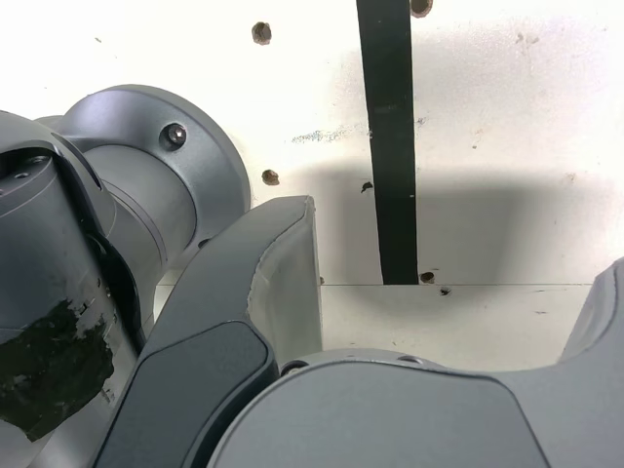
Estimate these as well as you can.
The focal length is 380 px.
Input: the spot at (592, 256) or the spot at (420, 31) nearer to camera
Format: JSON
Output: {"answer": "spot at (420, 31)"}
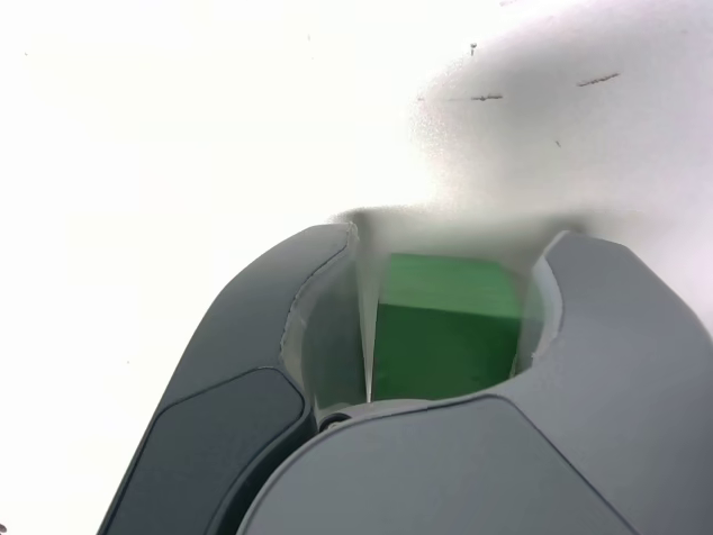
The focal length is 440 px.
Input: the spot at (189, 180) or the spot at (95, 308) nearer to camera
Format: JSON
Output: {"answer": "spot at (189, 180)"}
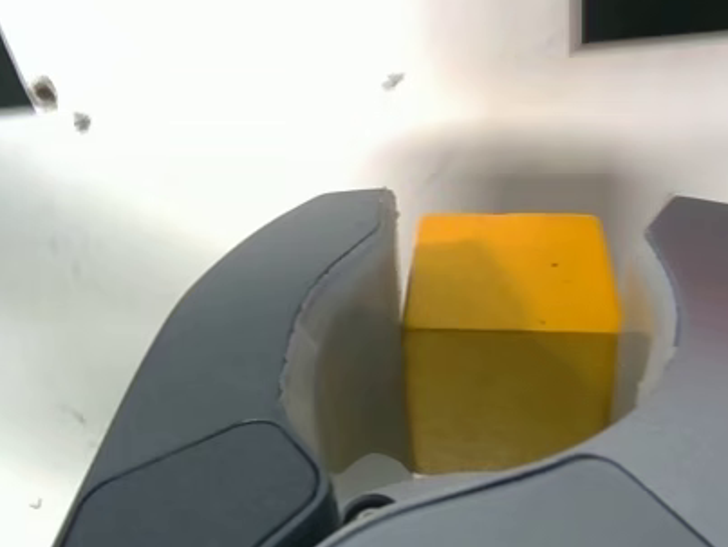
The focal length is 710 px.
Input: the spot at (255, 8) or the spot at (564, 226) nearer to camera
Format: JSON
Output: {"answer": "spot at (564, 226)"}
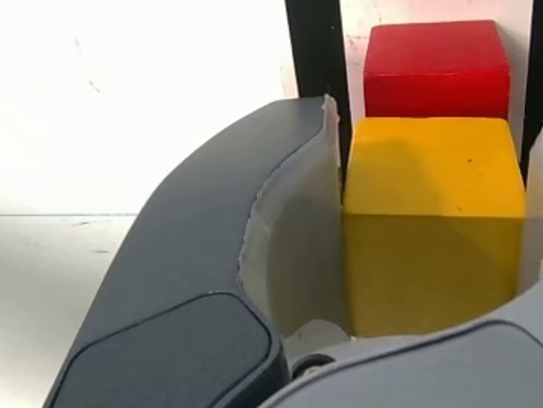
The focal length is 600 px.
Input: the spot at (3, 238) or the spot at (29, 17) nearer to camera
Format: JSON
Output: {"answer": "spot at (29, 17)"}
